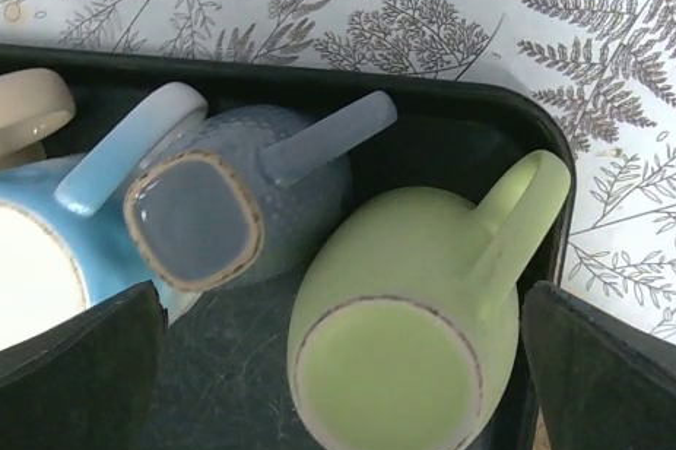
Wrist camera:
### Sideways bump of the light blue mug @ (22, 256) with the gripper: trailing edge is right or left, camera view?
Right

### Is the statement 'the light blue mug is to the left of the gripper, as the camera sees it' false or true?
True

